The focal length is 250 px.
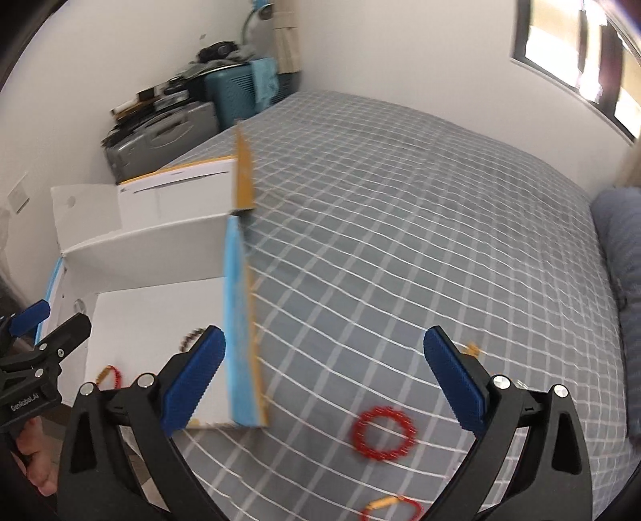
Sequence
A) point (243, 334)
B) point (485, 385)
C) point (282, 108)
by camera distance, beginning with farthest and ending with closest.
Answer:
point (282, 108) > point (243, 334) > point (485, 385)

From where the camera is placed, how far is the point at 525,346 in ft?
0.95

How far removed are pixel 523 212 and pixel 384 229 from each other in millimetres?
480

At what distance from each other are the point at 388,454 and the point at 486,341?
217 millimetres

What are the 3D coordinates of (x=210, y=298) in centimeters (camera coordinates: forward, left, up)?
(33.4, 17.5, -5.4)

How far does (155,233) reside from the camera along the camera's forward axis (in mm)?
264

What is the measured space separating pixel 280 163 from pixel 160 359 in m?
0.55

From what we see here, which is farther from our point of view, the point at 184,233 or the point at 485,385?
the point at 184,233

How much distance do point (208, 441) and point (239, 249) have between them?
0.796 feet

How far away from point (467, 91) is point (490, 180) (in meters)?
0.45

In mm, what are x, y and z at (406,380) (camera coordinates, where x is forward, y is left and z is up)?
(270, -98, -148)

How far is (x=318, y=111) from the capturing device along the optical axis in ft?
2.88

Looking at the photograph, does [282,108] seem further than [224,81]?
Yes

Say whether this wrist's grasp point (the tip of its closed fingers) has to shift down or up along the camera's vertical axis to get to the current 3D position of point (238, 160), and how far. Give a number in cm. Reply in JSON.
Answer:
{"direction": "up", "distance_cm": 16.7}

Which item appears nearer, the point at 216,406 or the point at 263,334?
the point at 216,406

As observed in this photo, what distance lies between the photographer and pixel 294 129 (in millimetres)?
794

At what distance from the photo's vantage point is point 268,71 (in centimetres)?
83.9

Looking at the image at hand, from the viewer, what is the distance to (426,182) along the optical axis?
1.936 feet

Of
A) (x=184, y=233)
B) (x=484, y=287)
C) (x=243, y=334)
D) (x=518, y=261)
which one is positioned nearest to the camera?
(x=243, y=334)

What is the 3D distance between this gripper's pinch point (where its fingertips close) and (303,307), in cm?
21.1

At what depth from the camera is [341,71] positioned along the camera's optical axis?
905 millimetres

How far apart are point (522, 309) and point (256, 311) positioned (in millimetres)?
455

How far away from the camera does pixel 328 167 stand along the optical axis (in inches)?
24.33

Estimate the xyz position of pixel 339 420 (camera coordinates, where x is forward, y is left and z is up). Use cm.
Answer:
(24.2, -1.3, -18.2)

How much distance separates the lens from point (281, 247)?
413mm

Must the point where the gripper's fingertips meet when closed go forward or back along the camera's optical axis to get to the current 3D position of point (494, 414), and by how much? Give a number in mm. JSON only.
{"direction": "back", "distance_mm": 80}

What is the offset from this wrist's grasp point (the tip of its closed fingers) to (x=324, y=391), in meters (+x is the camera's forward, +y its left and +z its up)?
(0.134, 0.005, -0.117)
